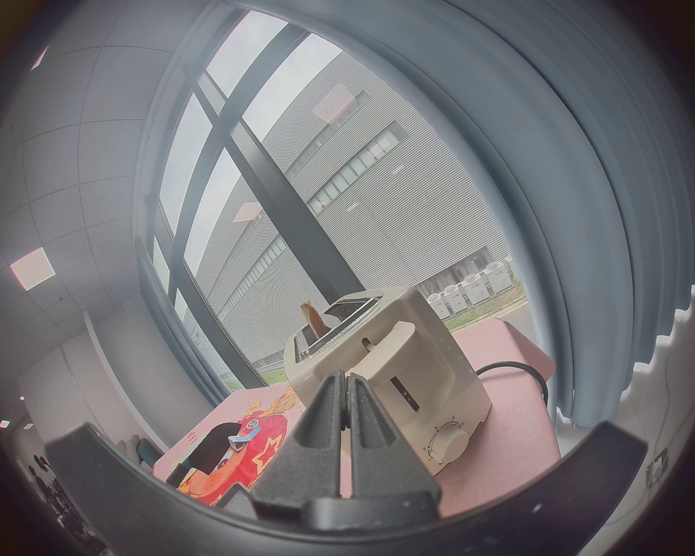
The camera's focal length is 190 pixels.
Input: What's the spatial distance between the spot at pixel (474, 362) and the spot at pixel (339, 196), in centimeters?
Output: The distance is about 55.4 cm.
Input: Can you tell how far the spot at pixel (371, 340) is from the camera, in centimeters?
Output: 12.1 cm, roughly.
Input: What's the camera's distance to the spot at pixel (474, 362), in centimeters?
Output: 20.8 cm, roughly.
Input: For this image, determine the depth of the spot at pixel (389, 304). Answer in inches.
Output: Estimated at 5.0 in.
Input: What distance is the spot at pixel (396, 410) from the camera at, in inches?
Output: 4.5 in, roughly.
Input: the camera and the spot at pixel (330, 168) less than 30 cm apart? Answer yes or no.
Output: No.
